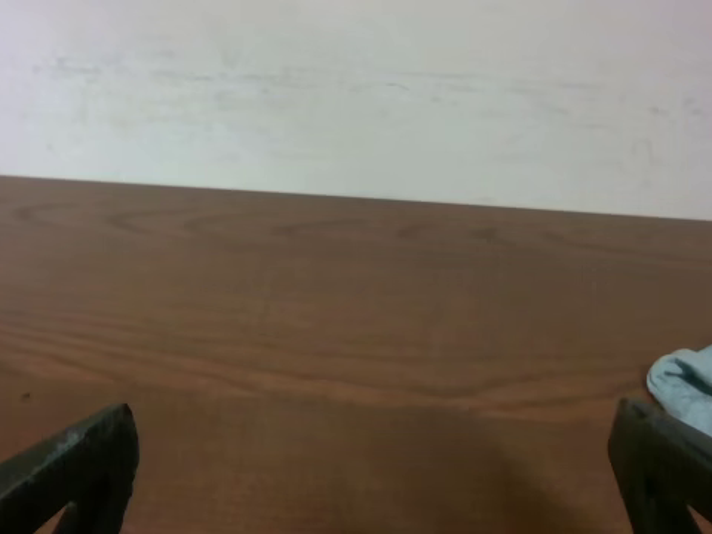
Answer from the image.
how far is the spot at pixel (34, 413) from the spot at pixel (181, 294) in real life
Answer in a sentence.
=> The 3D distance between the spot at pixel (181, 294) and the spot at pixel (34, 413) comes to 0.144 m.
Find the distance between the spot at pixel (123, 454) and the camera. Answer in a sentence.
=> Along the camera's viewing axis, the spot at pixel (123, 454) is 0.092 m out.
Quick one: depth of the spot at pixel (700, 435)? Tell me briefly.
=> The spot at pixel (700, 435) sits 0.074 m from the camera.
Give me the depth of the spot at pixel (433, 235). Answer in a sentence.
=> The camera depth at the spot at pixel (433, 235) is 0.534 m.
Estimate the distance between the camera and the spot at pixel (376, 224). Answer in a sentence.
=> The range from the camera to the spot at pixel (376, 224) is 0.553 m.
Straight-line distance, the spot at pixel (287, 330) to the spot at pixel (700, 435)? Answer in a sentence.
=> The spot at pixel (287, 330) and the spot at pixel (700, 435) are 0.333 m apart.
